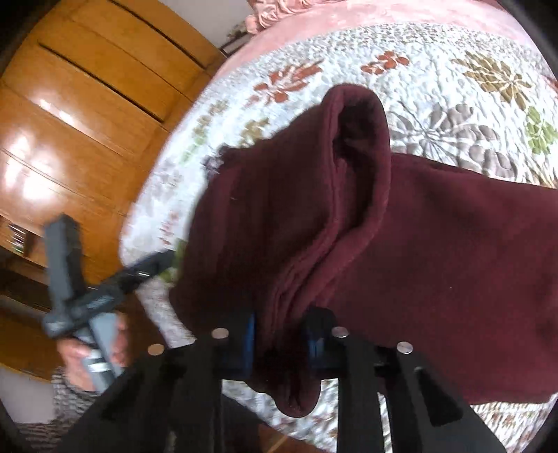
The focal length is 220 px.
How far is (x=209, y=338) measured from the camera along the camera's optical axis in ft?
0.244

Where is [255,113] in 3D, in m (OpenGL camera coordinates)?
(-0.040, 0.216, -0.327)

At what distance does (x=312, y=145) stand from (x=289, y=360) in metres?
0.129

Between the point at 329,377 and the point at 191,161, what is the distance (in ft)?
1.452

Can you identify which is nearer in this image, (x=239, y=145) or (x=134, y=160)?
(x=239, y=145)

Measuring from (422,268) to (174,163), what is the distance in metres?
0.539

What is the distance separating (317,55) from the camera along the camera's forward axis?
31.0 cm

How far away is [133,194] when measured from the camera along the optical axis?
4.377 ft

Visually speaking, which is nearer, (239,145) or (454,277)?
(454,277)

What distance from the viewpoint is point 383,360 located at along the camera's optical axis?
65 mm

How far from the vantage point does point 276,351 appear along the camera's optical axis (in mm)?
108

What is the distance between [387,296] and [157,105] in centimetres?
196.7

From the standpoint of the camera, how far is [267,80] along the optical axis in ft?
1.201

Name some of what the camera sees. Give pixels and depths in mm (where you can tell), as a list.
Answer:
- pants [348, 208]: 125 mm
- wooden wardrobe [87, 104]

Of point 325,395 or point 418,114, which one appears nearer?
point 325,395

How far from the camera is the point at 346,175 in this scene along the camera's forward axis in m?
0.129

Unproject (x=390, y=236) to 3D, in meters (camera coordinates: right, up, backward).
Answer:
(0.074, 0.001, -0.129)

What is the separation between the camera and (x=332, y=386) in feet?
0.437
